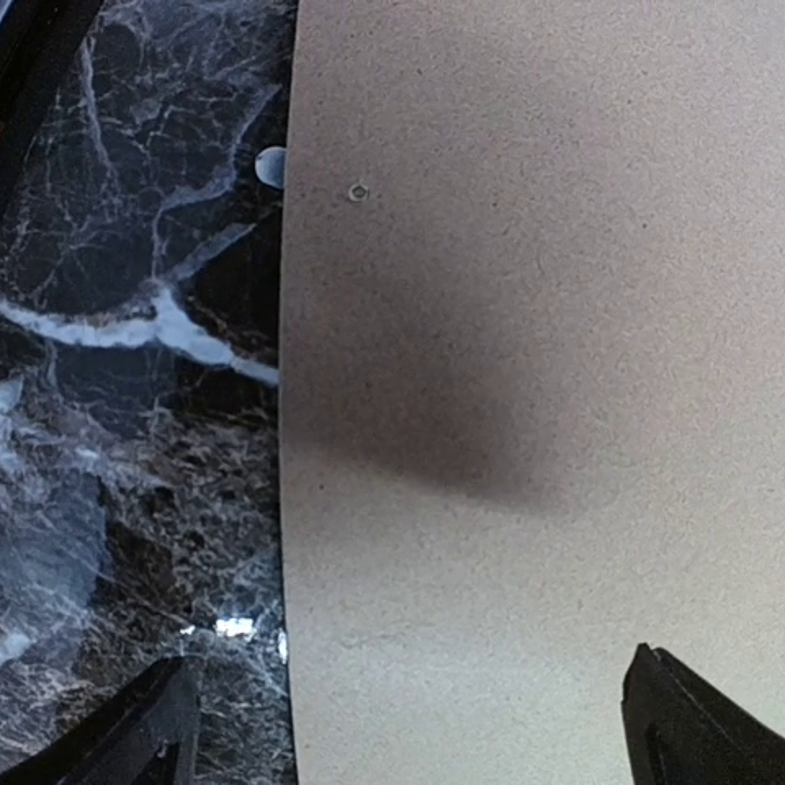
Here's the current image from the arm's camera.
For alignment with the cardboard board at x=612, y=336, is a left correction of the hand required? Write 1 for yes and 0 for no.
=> 0
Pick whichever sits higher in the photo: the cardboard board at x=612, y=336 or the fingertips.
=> the cardboard board at x=612, y=336
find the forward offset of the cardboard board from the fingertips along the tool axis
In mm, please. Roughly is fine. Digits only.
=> 53
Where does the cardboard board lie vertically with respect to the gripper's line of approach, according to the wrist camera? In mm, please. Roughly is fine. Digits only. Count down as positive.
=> -50
